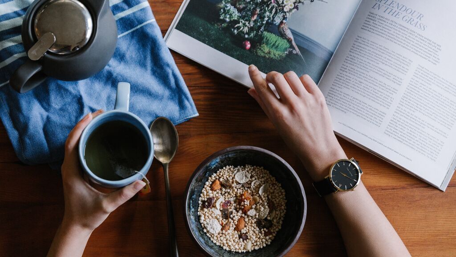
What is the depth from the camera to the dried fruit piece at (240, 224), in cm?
67.9
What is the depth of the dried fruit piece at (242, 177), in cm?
69.3
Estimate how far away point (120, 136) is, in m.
0.580
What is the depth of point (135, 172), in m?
0.621
